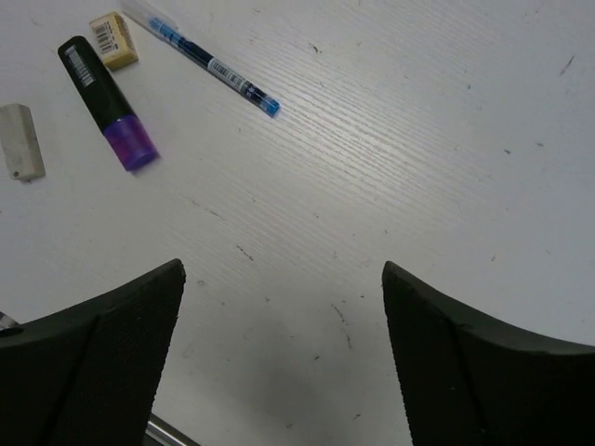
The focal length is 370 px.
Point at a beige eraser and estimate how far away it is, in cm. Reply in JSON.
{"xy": [110, 30], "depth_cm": 25.7}
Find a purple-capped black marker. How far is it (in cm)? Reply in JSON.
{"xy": [116, 120], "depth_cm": 25.5}
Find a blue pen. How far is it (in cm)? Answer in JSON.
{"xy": [153, 20], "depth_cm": 25.9}
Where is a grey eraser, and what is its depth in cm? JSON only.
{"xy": [17, 130], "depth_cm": 26.7}
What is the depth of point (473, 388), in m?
0.073
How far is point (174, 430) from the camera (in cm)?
27.5
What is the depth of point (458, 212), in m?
0.250
